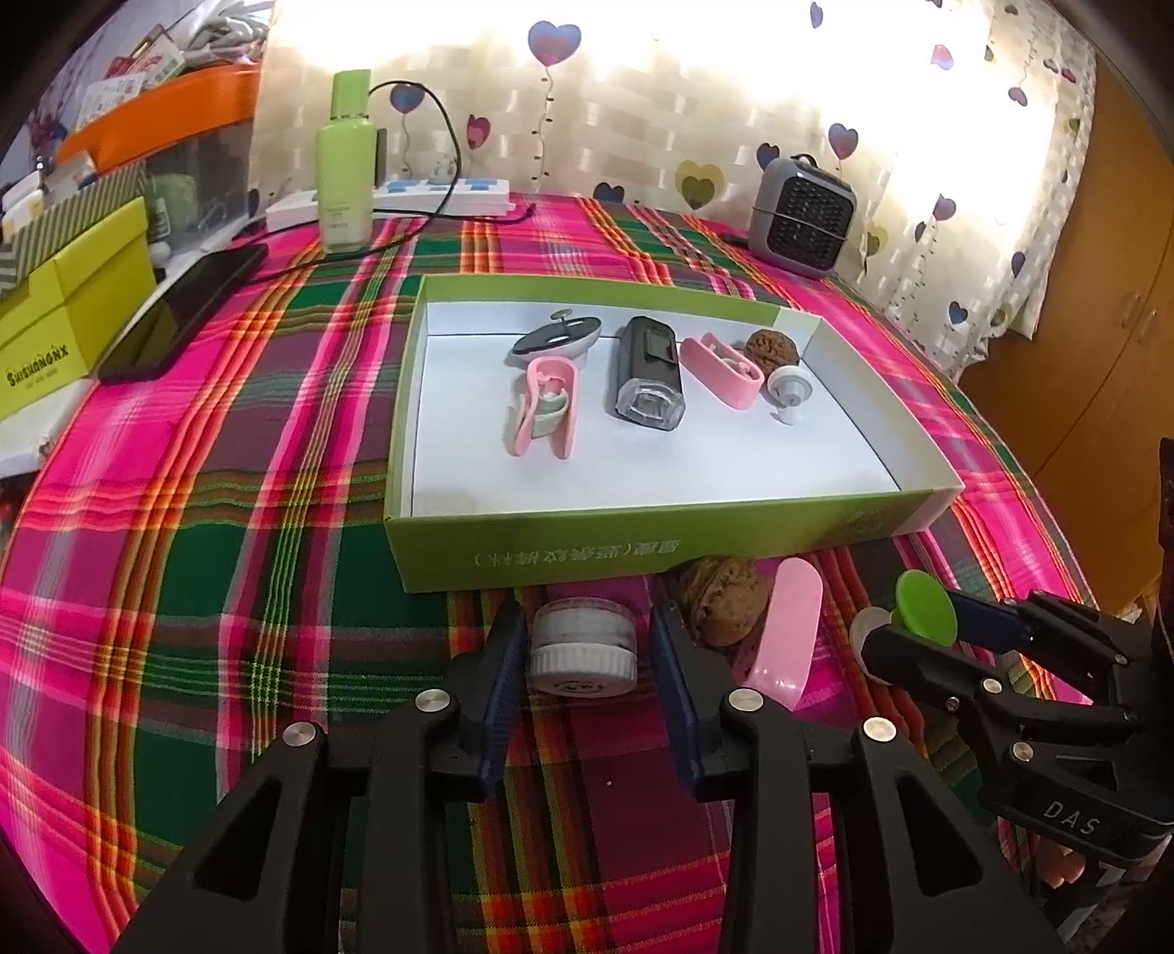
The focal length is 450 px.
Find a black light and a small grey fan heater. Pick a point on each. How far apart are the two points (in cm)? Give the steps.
Black light: at (648, 368), depth ≈ 18.4 cm
Small grey fan heater: at (804, 213), depth ≈ 37.3 cm
Gap across the image ≈ 32.6 cm
Depth gap = 37.3 - 18.4 = 18.9 cm
Distance = sqrt(gap across the image^2 + depth gap^2) = sqrt(32.6^2 + 18.9^2) = 37.7 cm
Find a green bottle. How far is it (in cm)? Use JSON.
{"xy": [345, 162], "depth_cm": 22.5}
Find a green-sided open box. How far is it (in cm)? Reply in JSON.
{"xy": [661, 540], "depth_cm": 12.7}
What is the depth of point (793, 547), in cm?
15.5
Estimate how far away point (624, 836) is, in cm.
9.3
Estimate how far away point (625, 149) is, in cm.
44.9
